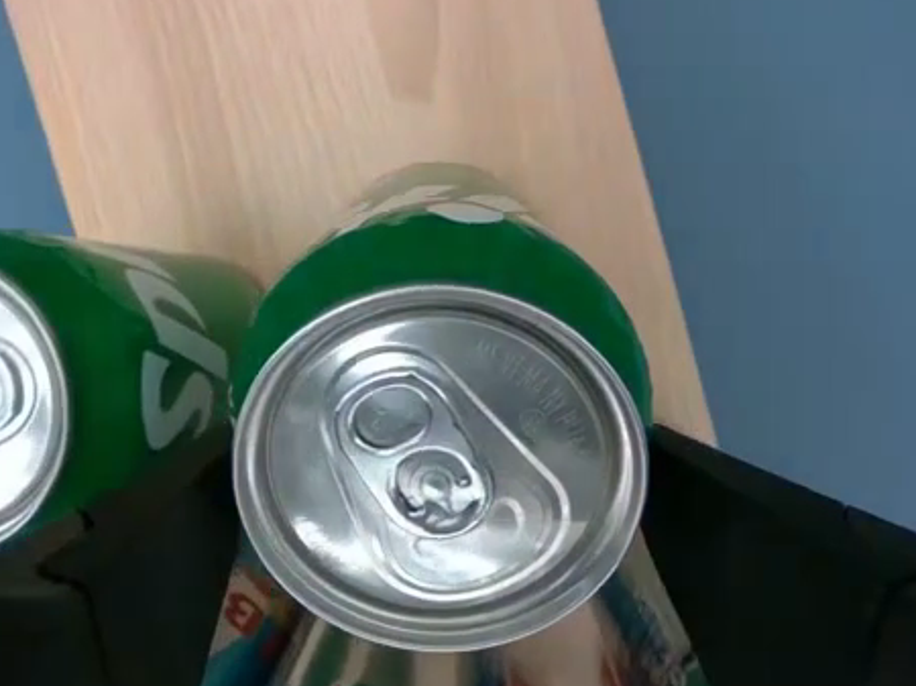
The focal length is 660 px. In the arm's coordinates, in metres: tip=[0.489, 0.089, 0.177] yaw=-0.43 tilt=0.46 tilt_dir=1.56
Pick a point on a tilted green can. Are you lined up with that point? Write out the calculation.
Tilted green can: at (432, 456)
Spot straight below the gripper: (439, 455)
Gap right in the image: about 0.001 m
Gap up in the image: about 0.002 m
Image right, in the arm's axes = (cos(yaw), sin(yaw)) = (cos(-0.43), sin(-0.43)) = (0.909, -0.417)
Image up, in the arm's axes = (-sin(yaw), cos(yaw)) = (0.417, 0.909)
Move = gap right * image right + gap up * image up = 0.001 * (0.909, -0.417) + 0.002 * (0.417, 0.909) = (0.002, 0.001) m
Target = tip + move = (0.489, 0.089) + (0.002, 0.001) = (0.491, 0.090) m
Length of the move = sqrt(0.002^2 + 0.001^2) = 0.002 m
Lined up (within 0.02 m)? 0.002 < 0.02, so yes
